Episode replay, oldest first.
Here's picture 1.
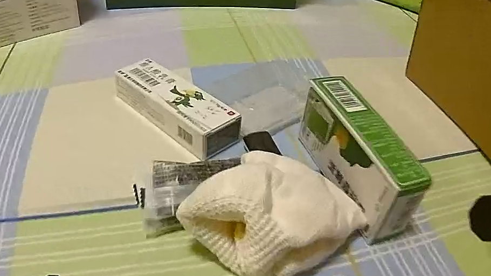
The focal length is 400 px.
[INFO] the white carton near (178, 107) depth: 31.1cm
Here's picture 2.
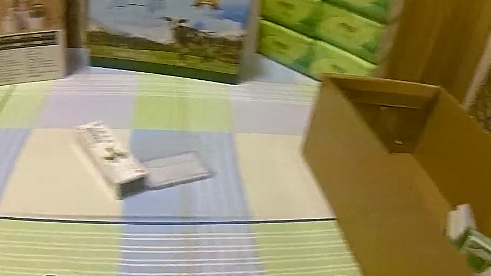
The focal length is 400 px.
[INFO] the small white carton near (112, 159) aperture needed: 4.0cm
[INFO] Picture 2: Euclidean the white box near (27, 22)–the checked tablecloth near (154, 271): 44.4cm
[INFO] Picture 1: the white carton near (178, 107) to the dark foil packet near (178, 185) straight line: 7.9cm
